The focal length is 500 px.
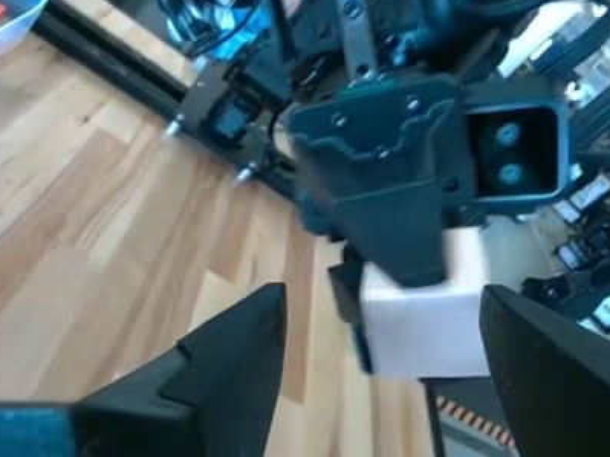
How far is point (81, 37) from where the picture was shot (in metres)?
0.62

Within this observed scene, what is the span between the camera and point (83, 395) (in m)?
0.37

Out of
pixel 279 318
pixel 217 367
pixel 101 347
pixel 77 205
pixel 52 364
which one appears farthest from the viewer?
pixel 77 205

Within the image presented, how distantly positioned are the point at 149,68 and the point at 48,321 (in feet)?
1.29

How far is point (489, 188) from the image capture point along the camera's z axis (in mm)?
191

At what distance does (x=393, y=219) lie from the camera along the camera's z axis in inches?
6.88

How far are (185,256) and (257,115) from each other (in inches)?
9.28

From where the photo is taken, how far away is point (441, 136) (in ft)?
0.57

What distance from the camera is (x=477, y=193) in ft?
0.62

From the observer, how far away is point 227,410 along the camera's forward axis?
0.07 m

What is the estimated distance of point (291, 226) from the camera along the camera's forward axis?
67.0 cm

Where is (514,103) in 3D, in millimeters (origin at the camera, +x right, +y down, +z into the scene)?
(79, -47, 179)

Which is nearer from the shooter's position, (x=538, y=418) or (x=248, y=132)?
(x=538, y=418)

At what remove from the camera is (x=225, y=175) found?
0.65m

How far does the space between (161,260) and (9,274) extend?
0.431ft

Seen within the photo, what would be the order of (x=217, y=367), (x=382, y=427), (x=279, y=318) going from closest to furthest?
1. (x=217, y=367)
2. (x=279, y=318)
3. (x=382, y=427)

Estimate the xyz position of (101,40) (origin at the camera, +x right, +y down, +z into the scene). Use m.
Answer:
(-0.254, -0.237, 0.640)

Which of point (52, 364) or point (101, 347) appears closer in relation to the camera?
point (52, 364)

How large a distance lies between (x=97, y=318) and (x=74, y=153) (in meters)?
0.19

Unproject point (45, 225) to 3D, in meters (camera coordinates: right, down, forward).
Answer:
(-0.218, -0.003, 0.437)

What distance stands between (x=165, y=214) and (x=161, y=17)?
222.8 centimetres

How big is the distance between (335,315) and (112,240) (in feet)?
0.89

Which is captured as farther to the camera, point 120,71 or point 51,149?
point 120,71
